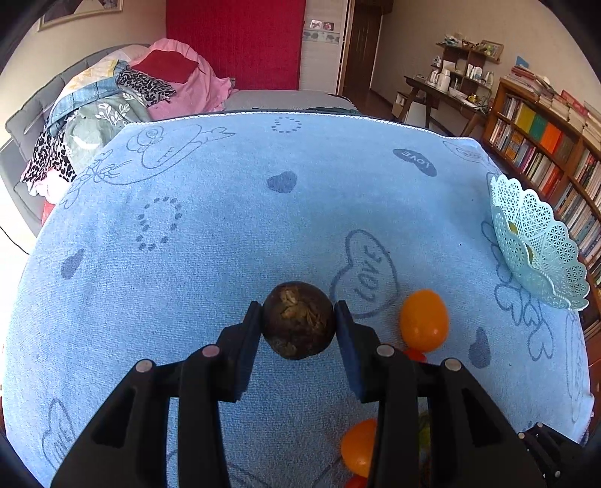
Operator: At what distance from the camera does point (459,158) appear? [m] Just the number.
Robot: 0.338
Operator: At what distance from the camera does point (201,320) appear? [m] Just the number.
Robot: 0.140
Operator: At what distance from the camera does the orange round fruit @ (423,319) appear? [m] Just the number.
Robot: 0.127
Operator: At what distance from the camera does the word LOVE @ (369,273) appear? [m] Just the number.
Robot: 0.177
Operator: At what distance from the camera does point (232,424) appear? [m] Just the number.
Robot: 0.102
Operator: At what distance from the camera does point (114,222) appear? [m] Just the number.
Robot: 0.179
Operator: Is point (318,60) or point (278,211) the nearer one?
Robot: point (278,211)
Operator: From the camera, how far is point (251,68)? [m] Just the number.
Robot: 2.128
